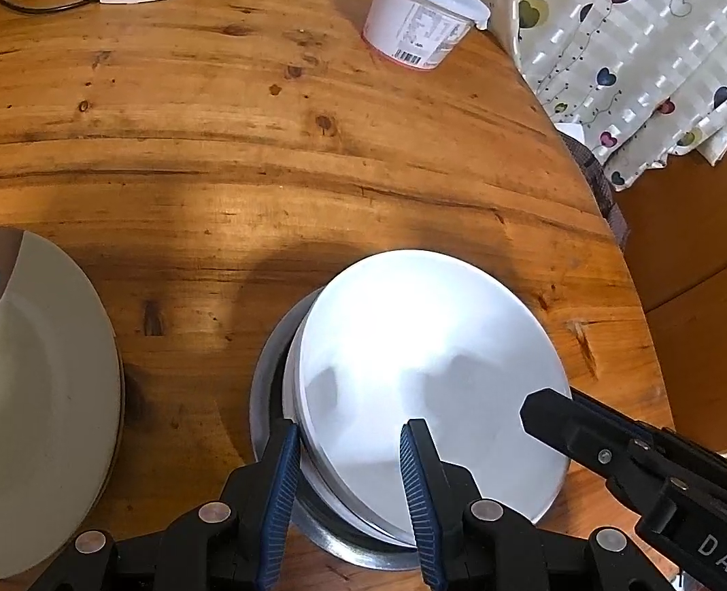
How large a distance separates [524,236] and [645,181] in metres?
0.842

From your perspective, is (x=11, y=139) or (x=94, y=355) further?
(x=11, y=139)

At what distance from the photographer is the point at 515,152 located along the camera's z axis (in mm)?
381

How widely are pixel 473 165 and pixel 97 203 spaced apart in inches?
11.22

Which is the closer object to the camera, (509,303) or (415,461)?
(415,461)

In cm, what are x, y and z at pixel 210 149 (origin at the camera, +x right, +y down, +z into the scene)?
(-9.4, -9.2, 23.7)

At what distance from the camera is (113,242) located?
187 mm

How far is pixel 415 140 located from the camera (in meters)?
0.319

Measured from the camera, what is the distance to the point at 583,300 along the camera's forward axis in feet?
1.049

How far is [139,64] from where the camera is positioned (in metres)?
0.248

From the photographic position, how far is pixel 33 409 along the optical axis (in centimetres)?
12.1

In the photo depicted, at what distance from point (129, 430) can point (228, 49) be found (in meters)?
0.295

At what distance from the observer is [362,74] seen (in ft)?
1.111

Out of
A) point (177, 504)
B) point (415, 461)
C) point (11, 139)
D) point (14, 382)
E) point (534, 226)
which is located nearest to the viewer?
point (415, 461)

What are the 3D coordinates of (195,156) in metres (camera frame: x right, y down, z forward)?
(-0.101, -0.086, 0.230)

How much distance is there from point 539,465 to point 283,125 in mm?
255

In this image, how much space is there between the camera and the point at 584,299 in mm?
321

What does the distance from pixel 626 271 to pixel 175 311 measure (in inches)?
16.35

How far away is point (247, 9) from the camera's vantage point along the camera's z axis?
1.097ft

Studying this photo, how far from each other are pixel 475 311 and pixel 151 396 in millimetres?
148

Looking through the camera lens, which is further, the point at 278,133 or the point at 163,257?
the point at 278,133

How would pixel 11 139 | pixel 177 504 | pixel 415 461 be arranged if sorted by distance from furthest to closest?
1. pixel 11 139
2. pixel 177 504
3. pixel 415 461

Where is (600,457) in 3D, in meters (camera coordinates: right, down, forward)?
(0.081, 0.053, 0.117)
